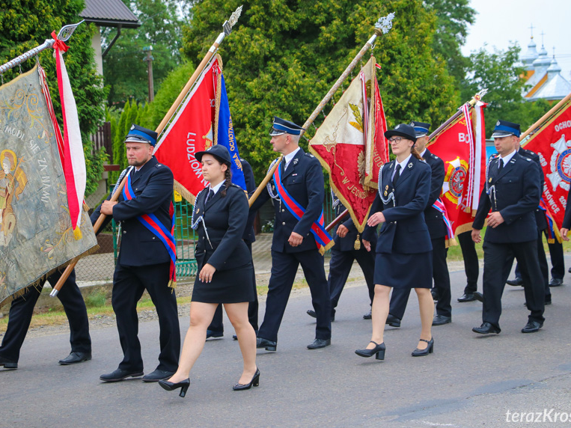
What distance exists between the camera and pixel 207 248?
524cm

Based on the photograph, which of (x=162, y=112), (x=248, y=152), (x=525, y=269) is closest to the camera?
(x=525, y=269)

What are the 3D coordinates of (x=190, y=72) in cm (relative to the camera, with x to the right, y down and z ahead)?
(-282, -419, 2116)

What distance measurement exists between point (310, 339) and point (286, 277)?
0.82 meters

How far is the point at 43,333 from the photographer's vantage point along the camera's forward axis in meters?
7.54

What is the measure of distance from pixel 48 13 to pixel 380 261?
23.9 ft

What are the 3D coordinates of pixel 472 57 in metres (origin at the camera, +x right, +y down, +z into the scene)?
(9.24, -7.74, 35.03)

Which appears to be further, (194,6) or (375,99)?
(194,6)

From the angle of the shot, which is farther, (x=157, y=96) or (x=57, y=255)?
(x=157, y=96)

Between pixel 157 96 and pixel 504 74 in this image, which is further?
pixel 504 74

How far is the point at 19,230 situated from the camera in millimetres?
4861

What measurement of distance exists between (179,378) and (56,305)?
4986 mm

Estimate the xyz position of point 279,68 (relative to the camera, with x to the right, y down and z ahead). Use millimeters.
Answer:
(-123, -3001, 14681)

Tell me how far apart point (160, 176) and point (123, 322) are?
116 centimetres

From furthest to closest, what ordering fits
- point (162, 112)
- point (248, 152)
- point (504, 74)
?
point (504, 74) → point (162, 112) → point (248, 152)

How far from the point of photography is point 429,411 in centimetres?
457

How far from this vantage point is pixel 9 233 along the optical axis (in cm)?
479

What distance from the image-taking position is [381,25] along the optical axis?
735 centimetres

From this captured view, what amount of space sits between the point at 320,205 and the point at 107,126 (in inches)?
562

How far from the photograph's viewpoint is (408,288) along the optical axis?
6143 mm

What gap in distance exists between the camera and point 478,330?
6.72 meters

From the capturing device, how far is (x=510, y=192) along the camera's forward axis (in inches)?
270

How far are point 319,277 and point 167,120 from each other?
6.41 ft
